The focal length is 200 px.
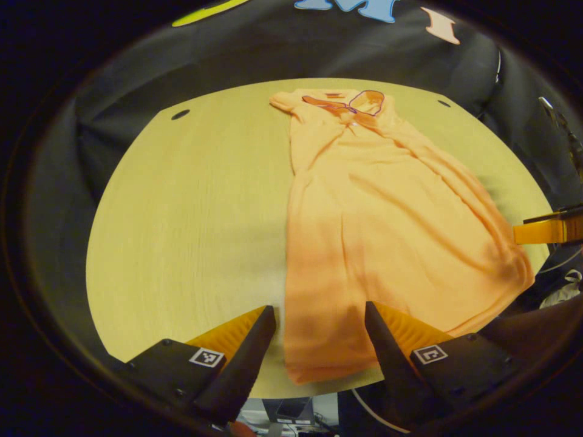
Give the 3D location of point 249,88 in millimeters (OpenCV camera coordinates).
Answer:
(-152, -473, 484)

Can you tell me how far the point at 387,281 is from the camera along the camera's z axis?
15.5 cm

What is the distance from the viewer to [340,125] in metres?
0.284

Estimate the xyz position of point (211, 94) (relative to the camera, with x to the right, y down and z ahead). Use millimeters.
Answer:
(-292, -477, 495)

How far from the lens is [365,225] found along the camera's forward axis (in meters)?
0.190

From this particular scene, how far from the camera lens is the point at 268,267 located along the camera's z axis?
17.8 centimetres

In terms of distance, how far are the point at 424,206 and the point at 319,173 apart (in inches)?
5.51

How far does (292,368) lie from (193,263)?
15.1 cm

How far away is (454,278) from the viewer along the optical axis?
0.477 ft

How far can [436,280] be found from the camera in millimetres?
149

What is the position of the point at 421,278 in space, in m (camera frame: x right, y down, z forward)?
(0.127, 0.068, 0.153)

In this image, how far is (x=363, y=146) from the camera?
10.17 inches

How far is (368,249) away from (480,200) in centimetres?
22.3

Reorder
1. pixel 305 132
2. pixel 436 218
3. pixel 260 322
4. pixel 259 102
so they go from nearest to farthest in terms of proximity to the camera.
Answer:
1. pixel 260 322
2. pixel 436 218
3. pixel 305 132
4. pixel 259 102

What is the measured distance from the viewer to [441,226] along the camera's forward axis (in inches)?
7.11

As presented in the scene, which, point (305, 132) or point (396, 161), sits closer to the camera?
point (396, 161)

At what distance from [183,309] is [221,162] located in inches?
8.79

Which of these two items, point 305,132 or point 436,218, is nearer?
point 436,218

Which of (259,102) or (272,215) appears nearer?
(272,215)

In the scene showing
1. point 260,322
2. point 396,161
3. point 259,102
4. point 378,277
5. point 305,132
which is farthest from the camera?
point 259,102

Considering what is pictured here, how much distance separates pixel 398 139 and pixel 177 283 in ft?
1.252

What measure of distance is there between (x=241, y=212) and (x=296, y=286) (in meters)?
0.108

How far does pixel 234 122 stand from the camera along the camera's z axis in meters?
0.332
